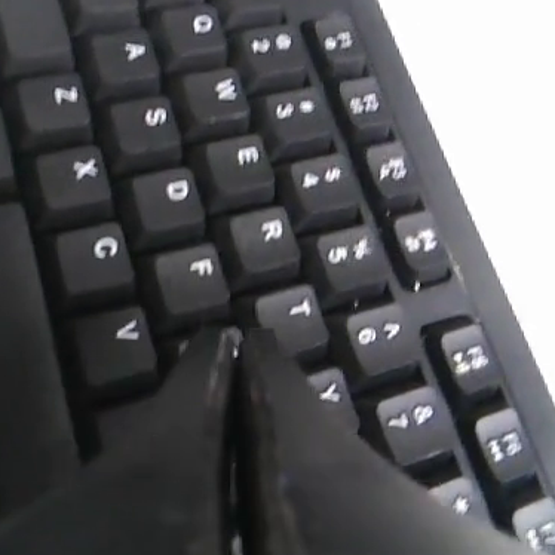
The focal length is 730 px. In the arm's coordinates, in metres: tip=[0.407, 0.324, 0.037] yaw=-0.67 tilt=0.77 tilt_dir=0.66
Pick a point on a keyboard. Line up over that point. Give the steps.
Keyboard: pixel (119, 132)
Where the gripper would land: (196, 436)
Gap right in the image ~ -0.020 m
Gap up in the image ~ 0.066 m
Image right, in the arm's axes = (cos(yaw), sin(yaw)) = (cos(-0.67), sin(-0.67)) = (0.784, -0.621)
Image up, in the arm's axes = (-sin(yaw), cos(yaw)) = (0.621, 0.784)
Move = gap right * image right + gap up * image up = -0.020 * (0.784, -0.621) + 0.066 * (0.621, 0.784) = (0.025, 0.064) m
New position = tip + move = (0.407, 0.324) + (0.025, 0.064) = (0.432, 0.388) m
Length of the move = sqrt(0.025**2 + 0.064**2) = 0.069 m
Lined up already (within 0.02 m)? 0.069 >= 0.02, so no
